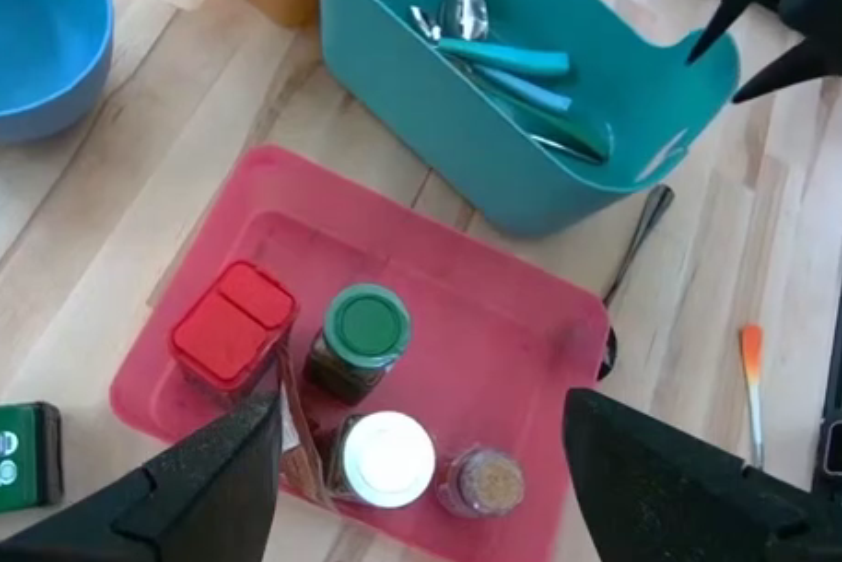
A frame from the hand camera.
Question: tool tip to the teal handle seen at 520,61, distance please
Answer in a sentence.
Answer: Measured from the fingertips, the teal handle seen at 520,61 is 43.2 centimetres away.

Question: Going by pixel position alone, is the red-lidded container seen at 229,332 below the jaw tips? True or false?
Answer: False.

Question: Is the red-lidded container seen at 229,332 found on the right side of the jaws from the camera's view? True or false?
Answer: false

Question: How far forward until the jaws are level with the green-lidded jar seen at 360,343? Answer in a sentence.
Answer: The axial distance from the jaws to the green-lidded jar seen at 360,343 is 17.6 centimetres.

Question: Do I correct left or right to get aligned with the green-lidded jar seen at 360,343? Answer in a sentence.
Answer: In this image, the green-lidded jar seen at 360,343 sits on the gripper's left.

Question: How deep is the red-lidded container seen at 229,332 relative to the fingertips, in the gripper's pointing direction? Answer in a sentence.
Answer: Ignoring sideways offset, the red-lidded container seen at 229,332 is ahead of the fingertips along the approach axis by 19.1 centimetres.

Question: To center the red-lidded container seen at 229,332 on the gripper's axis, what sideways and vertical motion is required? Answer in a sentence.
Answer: Aligning the claw with the red-lidded container seen at 229,332 in the gripper frame takes 8.5 centimetres left and 6.2 centimetres down.

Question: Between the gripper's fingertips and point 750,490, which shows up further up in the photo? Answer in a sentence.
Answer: The gripper's fingertips are further up in the photo.

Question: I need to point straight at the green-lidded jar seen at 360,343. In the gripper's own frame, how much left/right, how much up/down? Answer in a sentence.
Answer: To line the gripper up with the green-lidded jar seen at 360,343 in its own frame, it should move 1.6 centimetres left and 6.1 centimetres down.

